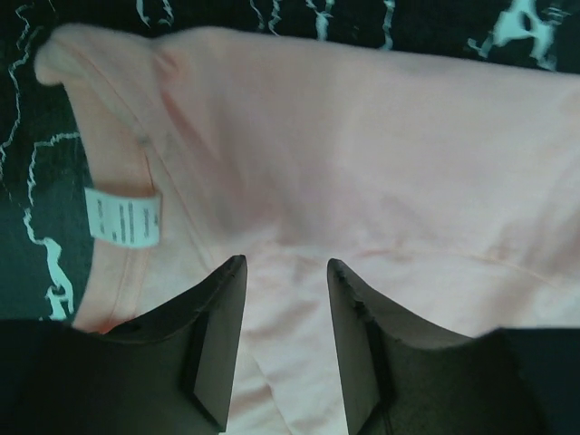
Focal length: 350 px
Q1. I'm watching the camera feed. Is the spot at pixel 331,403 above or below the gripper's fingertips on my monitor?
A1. Below

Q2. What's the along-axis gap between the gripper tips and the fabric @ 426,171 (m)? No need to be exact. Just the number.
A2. 0.05

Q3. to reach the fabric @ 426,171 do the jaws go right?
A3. Yes

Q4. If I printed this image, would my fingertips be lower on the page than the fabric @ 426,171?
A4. Yes

